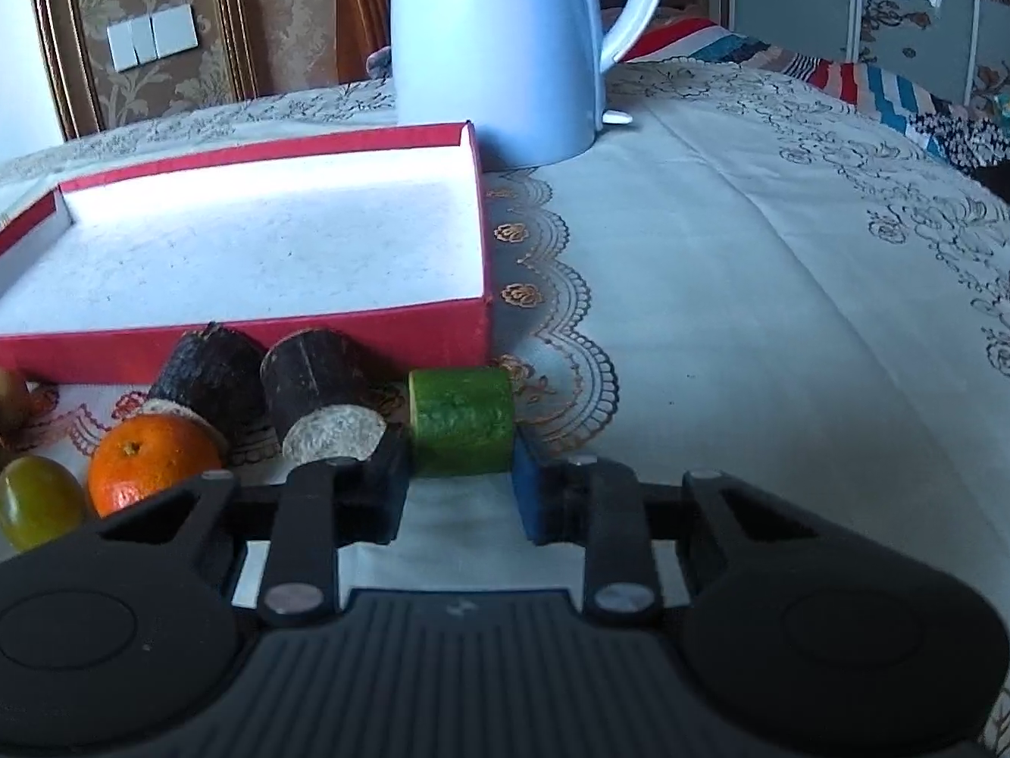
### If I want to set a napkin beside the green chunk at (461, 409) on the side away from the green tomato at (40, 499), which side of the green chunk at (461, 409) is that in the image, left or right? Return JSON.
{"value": "right"}

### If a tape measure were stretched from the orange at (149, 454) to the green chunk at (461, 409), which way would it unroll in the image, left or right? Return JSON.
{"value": "right"}

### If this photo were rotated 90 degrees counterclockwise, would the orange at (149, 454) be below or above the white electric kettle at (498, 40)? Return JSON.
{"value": "below"}

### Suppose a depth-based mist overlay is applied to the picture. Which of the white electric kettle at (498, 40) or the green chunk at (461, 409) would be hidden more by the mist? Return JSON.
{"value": "the white electric kettle"}

